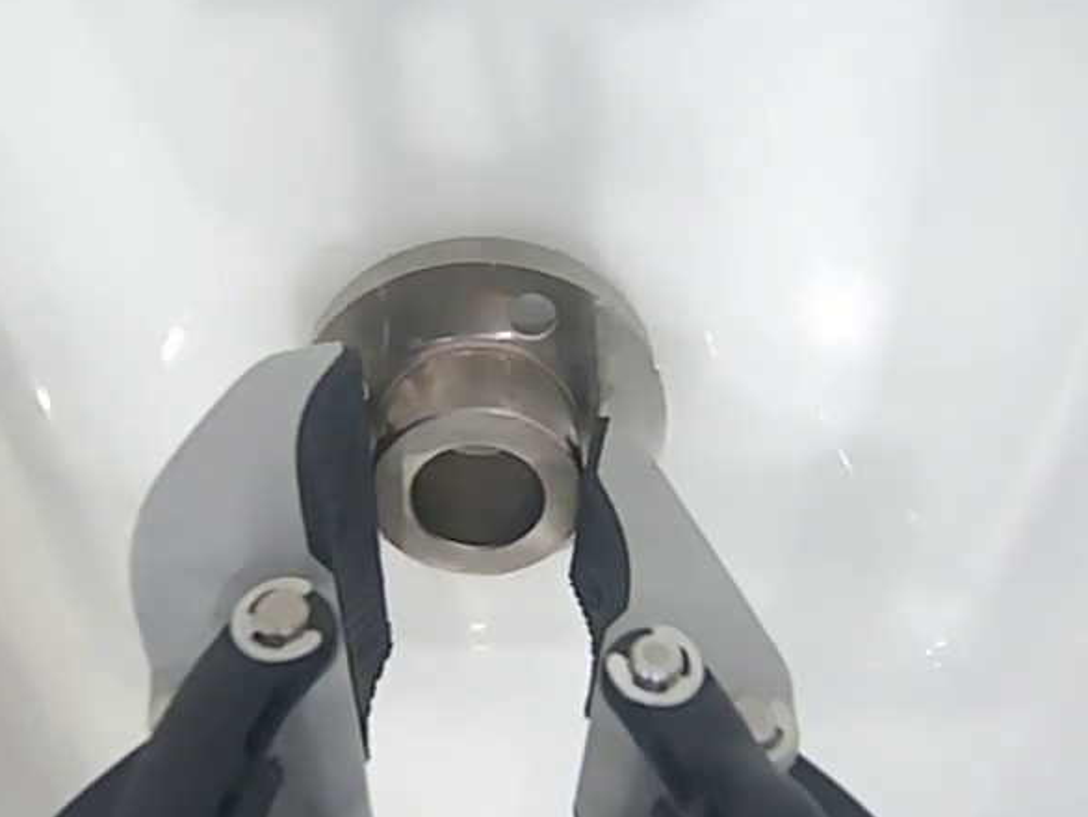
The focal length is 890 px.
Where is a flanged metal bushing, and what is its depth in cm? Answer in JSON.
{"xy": [491, 350], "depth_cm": 12.6}
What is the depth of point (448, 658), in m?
0.183
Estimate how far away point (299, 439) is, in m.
0.108
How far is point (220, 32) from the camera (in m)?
0.113
